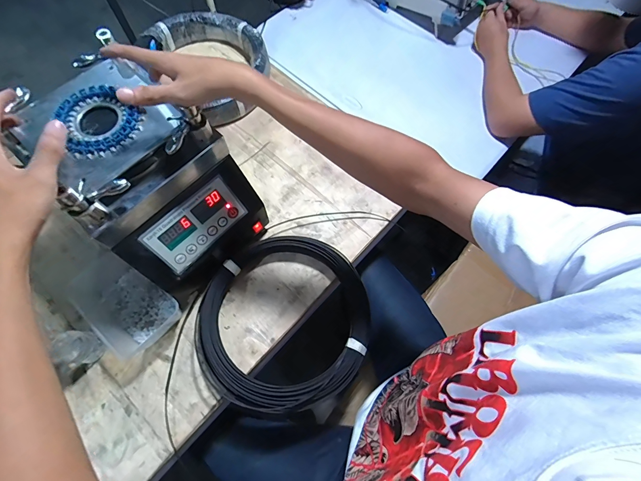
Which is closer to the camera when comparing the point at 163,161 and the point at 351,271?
the point at 163,161

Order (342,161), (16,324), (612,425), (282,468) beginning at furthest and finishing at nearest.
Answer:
(282,468) > (342,161) > (16,324) > (612,425)

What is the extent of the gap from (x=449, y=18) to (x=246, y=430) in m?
1.115

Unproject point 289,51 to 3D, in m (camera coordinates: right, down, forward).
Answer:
(-0.088, -0.532, 0.899)

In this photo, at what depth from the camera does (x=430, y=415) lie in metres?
0.308

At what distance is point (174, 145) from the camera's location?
1.363 feet

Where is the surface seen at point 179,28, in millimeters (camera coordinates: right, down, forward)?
(-354, -533, 801)

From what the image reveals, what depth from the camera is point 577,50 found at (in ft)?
3.008

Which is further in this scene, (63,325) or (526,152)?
(526,152)

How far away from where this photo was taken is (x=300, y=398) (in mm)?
526

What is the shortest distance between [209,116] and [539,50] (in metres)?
1.000

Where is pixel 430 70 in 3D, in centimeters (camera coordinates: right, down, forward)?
(30.7, -47.4, 88.6)

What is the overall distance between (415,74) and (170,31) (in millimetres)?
651

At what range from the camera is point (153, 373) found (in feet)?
1.846

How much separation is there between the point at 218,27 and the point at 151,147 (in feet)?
1.859

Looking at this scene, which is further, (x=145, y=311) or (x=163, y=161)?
(x=145, y=311)

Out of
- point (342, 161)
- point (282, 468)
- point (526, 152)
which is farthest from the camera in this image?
point (526, 152)

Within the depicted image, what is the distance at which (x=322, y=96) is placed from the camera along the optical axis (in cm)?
82.1

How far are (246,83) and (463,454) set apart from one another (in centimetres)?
39.8

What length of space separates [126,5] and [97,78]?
1.339 m

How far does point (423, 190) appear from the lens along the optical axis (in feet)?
1.210

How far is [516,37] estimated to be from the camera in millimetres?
974

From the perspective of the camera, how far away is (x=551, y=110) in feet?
2.235
